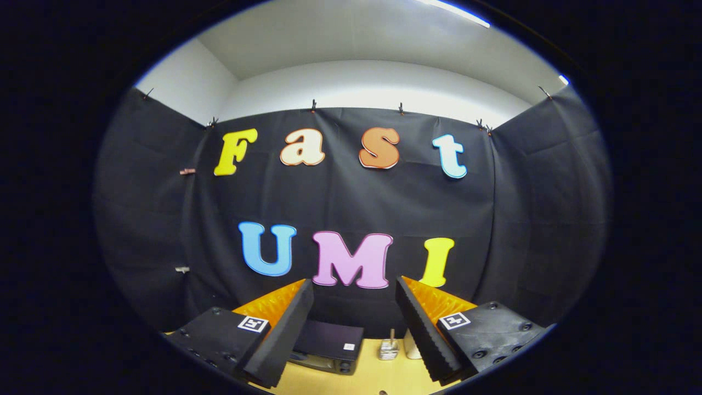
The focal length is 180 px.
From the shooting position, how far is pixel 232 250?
0.741m

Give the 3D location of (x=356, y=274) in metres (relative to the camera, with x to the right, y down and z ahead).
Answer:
(0.003, 0.379, 0.718)

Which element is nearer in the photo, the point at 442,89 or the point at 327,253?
the point at 327,253

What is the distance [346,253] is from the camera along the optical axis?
726 mm

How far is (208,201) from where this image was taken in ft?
2.440

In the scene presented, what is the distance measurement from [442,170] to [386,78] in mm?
941

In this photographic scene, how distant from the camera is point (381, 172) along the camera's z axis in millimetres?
779

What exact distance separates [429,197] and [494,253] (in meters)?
0.540

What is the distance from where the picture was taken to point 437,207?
749 millimetres

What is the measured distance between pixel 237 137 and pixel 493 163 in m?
1.494

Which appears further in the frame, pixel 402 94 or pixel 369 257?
pixel 402 94

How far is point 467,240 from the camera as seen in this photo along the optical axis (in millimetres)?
718

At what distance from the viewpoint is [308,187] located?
77.2 cm

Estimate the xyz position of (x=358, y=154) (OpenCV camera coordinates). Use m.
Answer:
(0.013, -0.238, 0.785)

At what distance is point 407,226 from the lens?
0.739 m

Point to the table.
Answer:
(378, 378)

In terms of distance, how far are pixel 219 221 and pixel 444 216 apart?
117.3 centimetres
